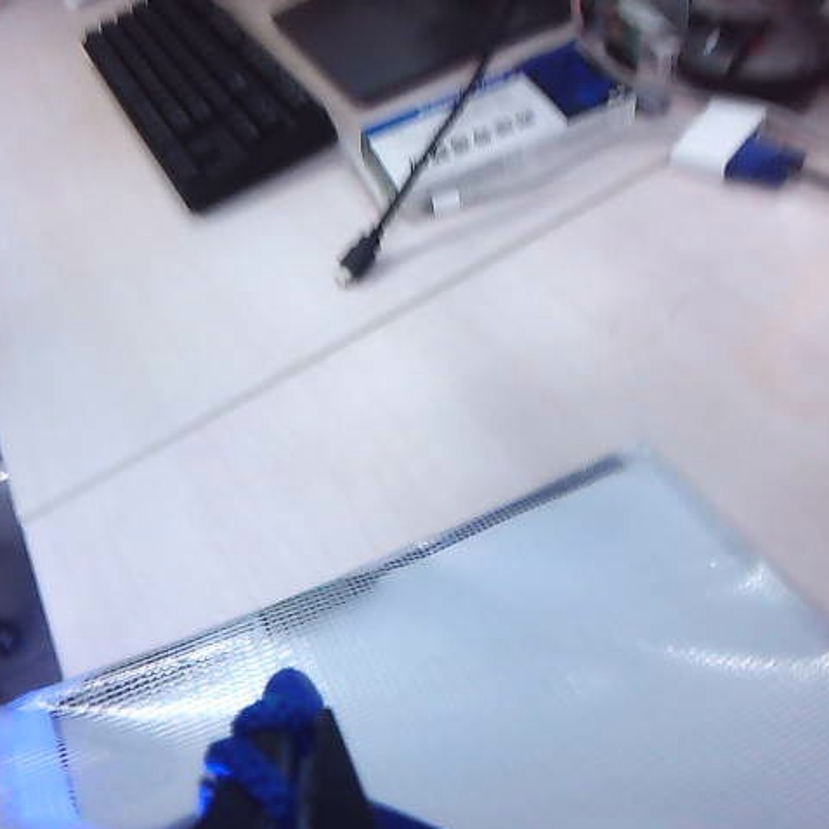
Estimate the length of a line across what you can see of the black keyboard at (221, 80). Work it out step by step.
True size ≈ 13.4 cm
Edge pixels: (141, 133), (266, 51)
Apparent size = √((266 − 141)² + (133 − 51)²) = 149 px
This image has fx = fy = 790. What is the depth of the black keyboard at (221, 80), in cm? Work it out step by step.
Distance = focal length × true size / apparent size = 790 × 13.4 / 149 = 71.0 cm
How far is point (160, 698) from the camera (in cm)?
36.7
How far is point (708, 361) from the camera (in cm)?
44.4
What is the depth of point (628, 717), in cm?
34.2
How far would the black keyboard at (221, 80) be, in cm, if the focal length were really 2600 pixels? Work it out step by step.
Distance = focal length × true size / apparent size = 2600 × 13.4 / 149 = 233.8 cm
